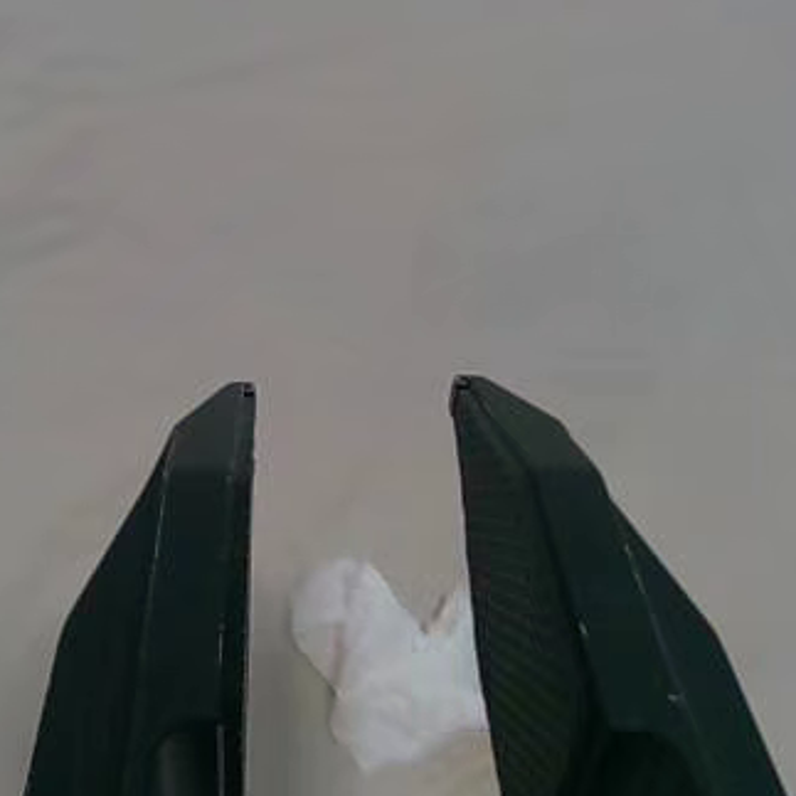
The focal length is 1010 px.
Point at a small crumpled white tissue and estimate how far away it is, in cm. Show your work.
Pixel: (390, 664)
Edges: (368, 562), (414, 761)
Size in pixels = √((414 - 368)² + (761 - 562)²) = 204 px
Actual size ≈ 5.4 cm
Distance = focal length × actual size / size in pixels = 1010 × 5.4 / 204 = 26.7 cm
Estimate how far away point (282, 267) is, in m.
0.388
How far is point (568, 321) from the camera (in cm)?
36.6
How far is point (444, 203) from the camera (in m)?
0.409
